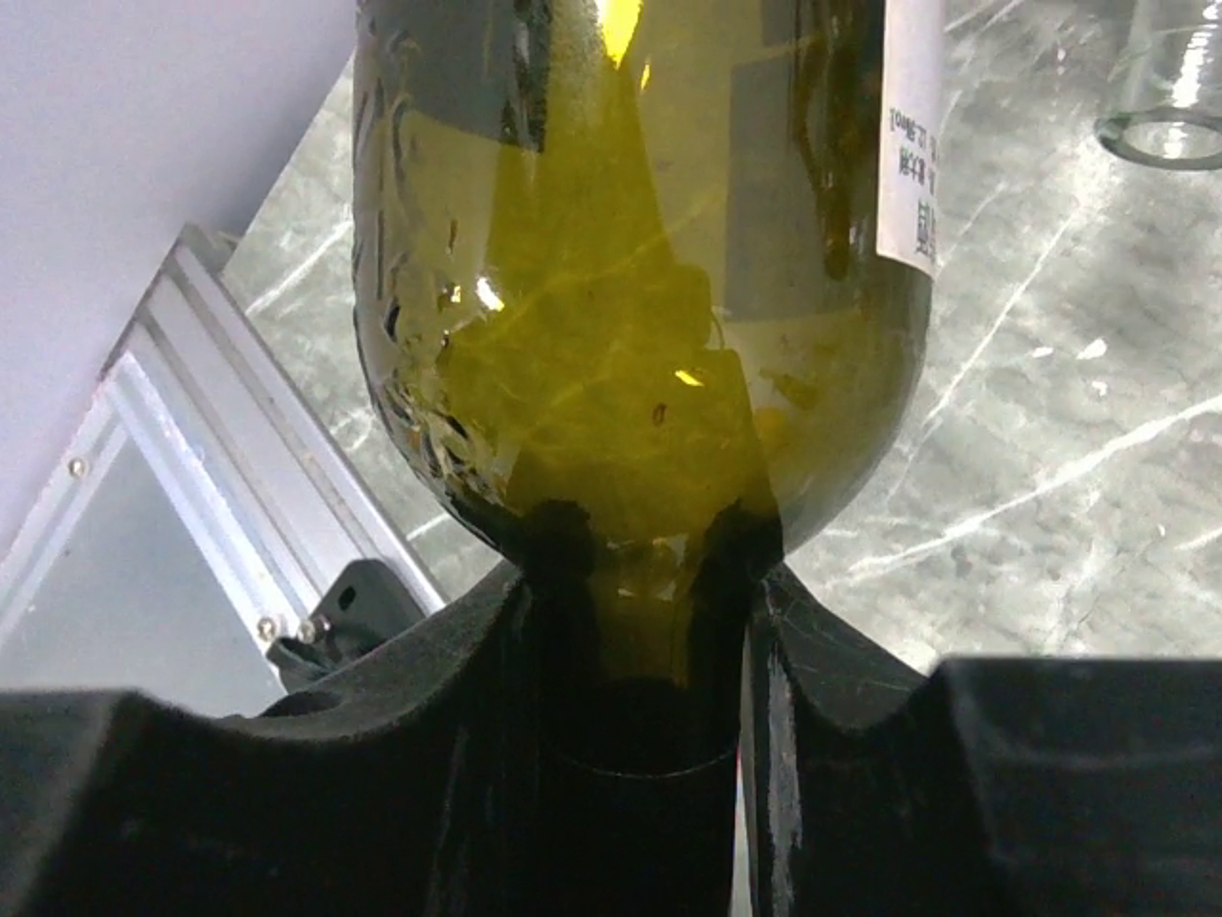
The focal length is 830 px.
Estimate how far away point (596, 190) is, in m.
0.085
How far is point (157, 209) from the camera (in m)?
0.381
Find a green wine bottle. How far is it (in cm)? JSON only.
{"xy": [642, 163], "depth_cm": 8.4}
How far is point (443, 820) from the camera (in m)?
0.073
